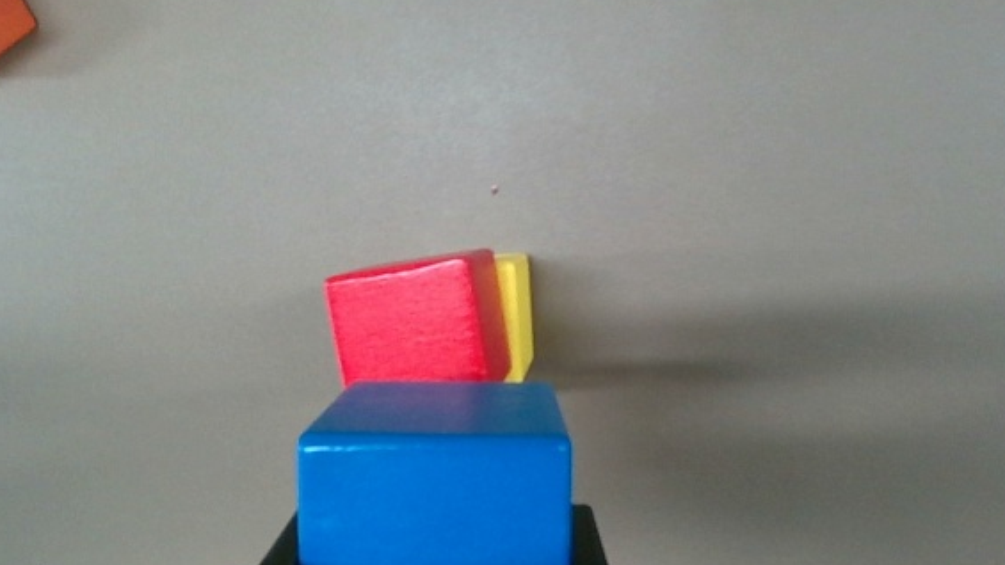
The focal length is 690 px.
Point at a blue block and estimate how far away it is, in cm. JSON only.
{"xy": [433, 485], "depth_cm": 12.9}
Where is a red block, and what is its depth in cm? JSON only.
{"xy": [417, 320], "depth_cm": 22.1}
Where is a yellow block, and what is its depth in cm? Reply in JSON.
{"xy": [513, 267], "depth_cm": 26.9}
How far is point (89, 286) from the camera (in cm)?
35.2
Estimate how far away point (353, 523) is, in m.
0.129
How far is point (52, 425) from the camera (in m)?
0.367
